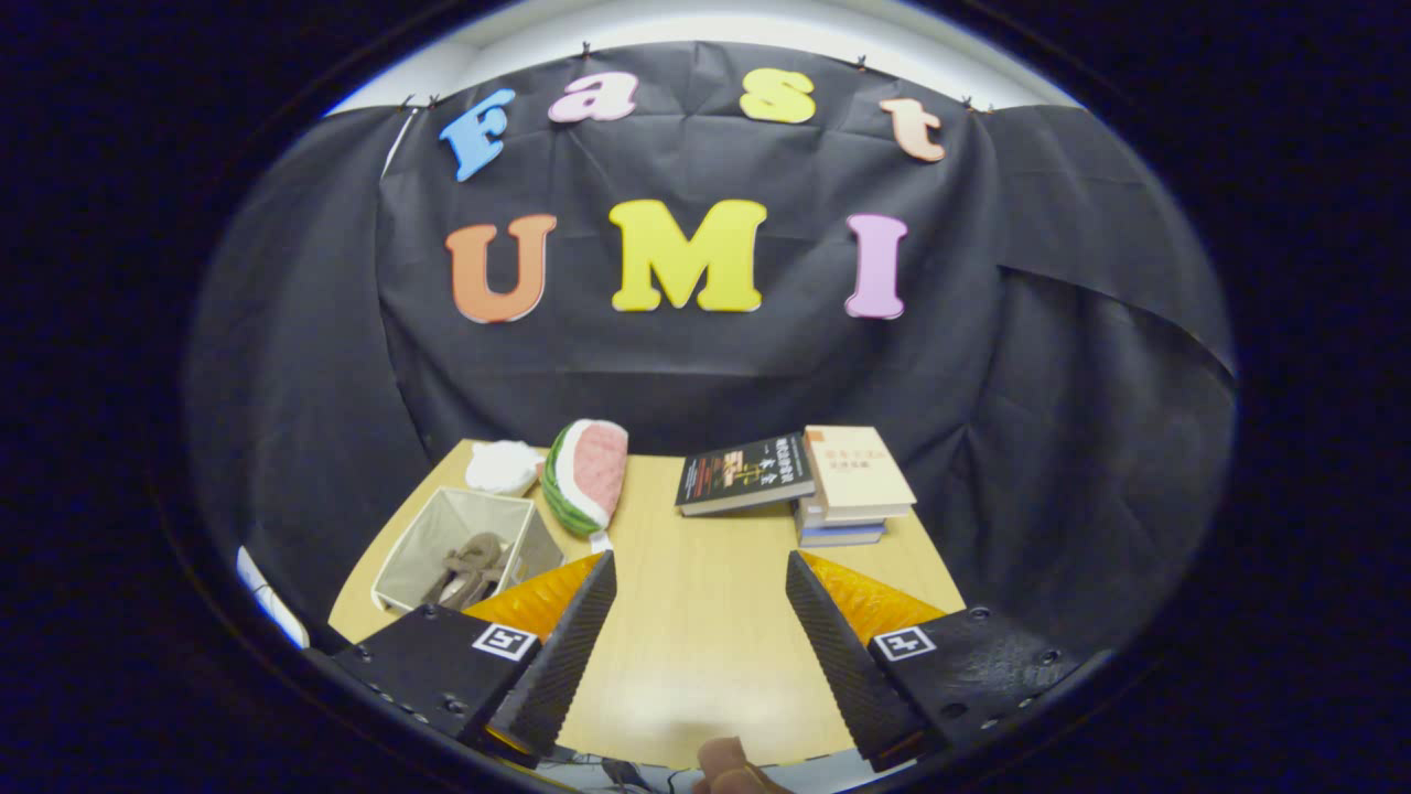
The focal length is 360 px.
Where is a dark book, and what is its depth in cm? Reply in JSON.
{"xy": [744, 474], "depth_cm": 65.2}
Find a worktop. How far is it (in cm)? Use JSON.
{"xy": [706, 619], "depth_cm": 43.2}
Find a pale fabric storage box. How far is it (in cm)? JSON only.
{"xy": [464, 545], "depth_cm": 43.5}
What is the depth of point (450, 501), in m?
0.45
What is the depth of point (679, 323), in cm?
82.5
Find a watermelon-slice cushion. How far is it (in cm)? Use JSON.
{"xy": [585, 474], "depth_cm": 58.9}
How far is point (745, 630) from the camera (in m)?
0.41
